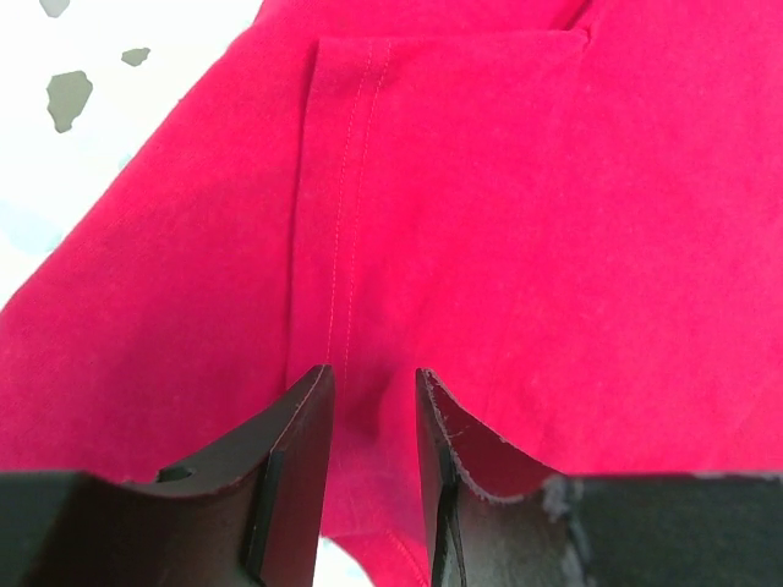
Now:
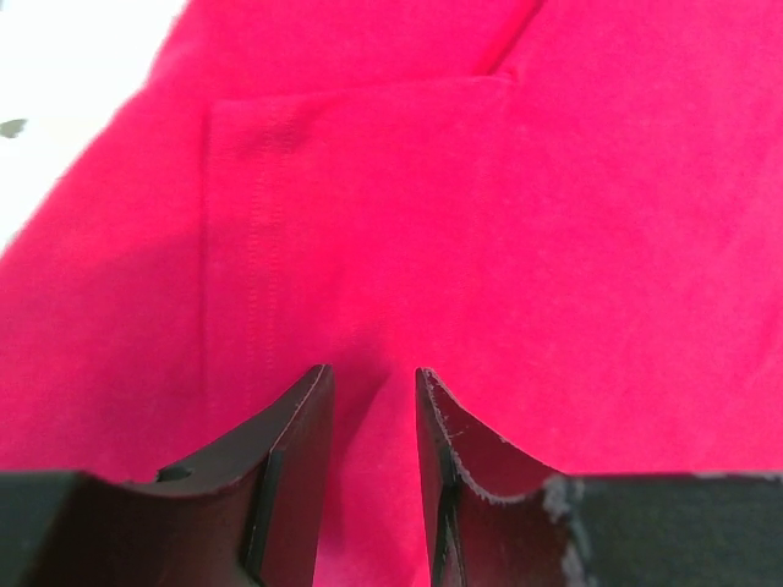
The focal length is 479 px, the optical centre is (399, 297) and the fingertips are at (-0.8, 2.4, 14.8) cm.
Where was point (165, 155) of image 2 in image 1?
[273, 83]
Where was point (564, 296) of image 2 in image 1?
[615, 255]
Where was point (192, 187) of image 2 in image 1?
[293, 118]
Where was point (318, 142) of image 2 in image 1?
[407, 85]
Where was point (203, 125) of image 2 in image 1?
[308, 59]
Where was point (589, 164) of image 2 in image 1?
[649, 127]
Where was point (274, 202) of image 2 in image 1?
[363, 139]
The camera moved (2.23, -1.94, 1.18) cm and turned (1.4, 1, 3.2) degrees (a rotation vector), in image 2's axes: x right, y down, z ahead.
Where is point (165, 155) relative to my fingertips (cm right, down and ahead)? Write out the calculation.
Match in image 1: (273, 83)
Lens distortion: small
Corrected for the turn = (273, 83) rotated by (-1.4, -1, -3.2) degrees = (254, 103)
Disparity in x = 254 - 165 = 89 px
Pixels from centre = 254 - 399 = -145 px
Depth = (focal length × move right - pixels from centre × move ahead) / disparity = (479 × 2.23 - (-145) × 1.18) / 89 = (1068.17 - (-171.1)) / 89 = 1239.27 / 89 = 13.9 cm
Right of the camera = (x - centre x) × depth / focal length = (165 - 399) × 13.9 / 479 = -6.8 cm
Down from the camera = (y - centre y) × depth / focal length = (155 - 297) × 13.9 / 479 = -4.1 cm
Offset = (right, down, depth) - fingertips = (-6.8, -4.1, 13.9) - (-0.8, 2.4, 14.8) = (-6.0, -6.5, -0.9) cm
Between the fingers? no
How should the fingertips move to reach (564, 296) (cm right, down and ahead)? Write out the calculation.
Match in image 1: (615, 255)
Lens distortion: small
Corrected for the turn = (615, 255) rotated by (-1.4, -1, -3.2) degrees = (602, 255)
Disparity in y = 255 - 296 = -41 px
Pixels from centre = 255 - 297 = -42 px
Depth = (focal length × move down - pixels from centre × move ahead) / disparity = (479 × (-1.94) - (-42) × 1.18) / (-41) = (-929.26 - (-49.56)) / (-41) = -879.7 / (-41) = 21.5 cm
Right of the camera = (x - centre x) × depth / focal length = (564 - 399) × 21.5 / 479 = 7.4 cm
Down from the camera = (y - centre y) × depth / focal length = (296 - 297) × 21.5 / 479 = 0.0 cm
Offset = (right, down, depth) - fingertips = (7.4, 0.0, 21.5) - (-0.8, 2.4, 14.8) = (8.2, -2.4, 6.7) cm
Between the fingers? no
